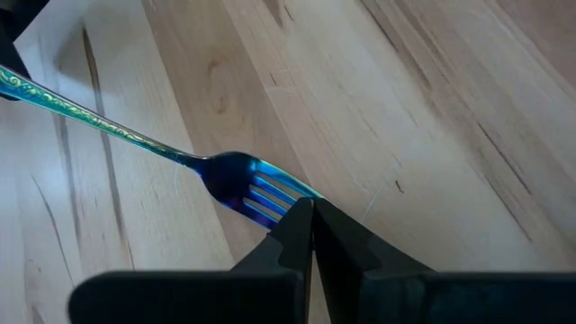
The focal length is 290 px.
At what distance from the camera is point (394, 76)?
11.0 cm

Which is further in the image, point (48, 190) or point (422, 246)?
point (48, 190)

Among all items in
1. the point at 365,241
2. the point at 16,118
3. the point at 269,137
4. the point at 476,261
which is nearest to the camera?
the point at 365,241

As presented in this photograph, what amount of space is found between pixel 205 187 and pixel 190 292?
0.103m

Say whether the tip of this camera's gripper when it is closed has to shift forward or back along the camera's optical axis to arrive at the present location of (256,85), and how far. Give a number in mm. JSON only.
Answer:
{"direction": "forward", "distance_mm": 22}

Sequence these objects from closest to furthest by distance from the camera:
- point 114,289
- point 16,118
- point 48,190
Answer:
1. point 114,289
2. point 48,190
3. point 16,118

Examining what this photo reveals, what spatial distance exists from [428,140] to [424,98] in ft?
0.051

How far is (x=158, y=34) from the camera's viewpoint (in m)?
0.158

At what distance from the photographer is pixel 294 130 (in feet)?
0.397

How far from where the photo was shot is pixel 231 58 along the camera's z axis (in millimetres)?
138

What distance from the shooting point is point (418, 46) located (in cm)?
10.8

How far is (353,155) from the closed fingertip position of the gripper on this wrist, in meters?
0.025

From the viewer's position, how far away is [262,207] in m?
0.120

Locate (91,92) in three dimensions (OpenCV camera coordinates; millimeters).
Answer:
(-116, -41, 171)

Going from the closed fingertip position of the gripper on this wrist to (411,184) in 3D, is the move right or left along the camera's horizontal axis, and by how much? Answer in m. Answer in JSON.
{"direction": "right", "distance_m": 0.033}

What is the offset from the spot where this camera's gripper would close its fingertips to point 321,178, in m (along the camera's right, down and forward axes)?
(0.003, -0.012, 0.005)

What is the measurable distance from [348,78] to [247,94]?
0.045 meters

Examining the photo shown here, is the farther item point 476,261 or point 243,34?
point 243,34

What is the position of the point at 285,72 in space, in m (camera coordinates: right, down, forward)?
(-0.001, -0.038, 0.127)

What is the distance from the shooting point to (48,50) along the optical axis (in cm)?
19.3

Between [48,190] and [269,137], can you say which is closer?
[269,137]

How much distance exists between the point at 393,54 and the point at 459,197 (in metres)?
0.057

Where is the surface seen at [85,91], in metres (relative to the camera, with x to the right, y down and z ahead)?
(-0.120, -0.042, 0.173)

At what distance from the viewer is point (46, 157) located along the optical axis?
17.8 centimetres

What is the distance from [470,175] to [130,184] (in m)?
0.152

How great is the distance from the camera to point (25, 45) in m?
0.204

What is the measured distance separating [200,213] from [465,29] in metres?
0.128
